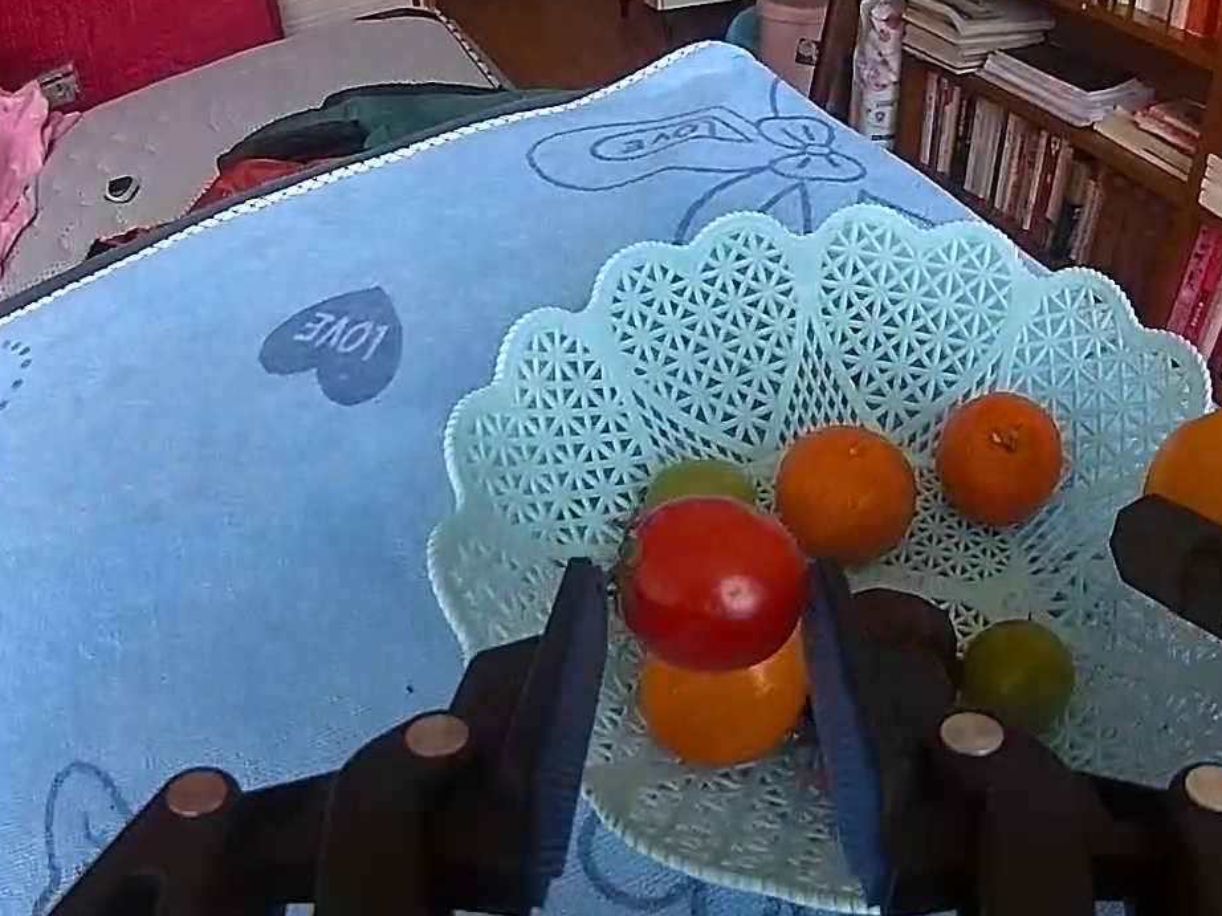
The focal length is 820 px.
**Is the red tomato seen at (713, 582) thinner than 10 millimetres across? (Y/N)**
N

**Which way, closer to the camera or farther from it, must the larger orange fruit seen at (846, 487) be carried to arrive at the red tomato seen at (713, 582)?**
Closer

**To put the red tomato seen at (713, 582) at the basket seen at (750, 337), which way in the frame must it move? Answer with up or down.**
Up

**Is the basket seen at (750, 337) farther from the camera than the red tomato seen at (713, 582)? Answer farther if so, closer if not.**
Farther

**Right or left: which way would the larger orange fruit seen at (846, 487) need to move to be horizontally centred in the frame?**
Left

**The basket seen at (750, 337) is the goal: which vertical direction on screen gets the larger orange fruit seen at (846, 487) there?**
Up

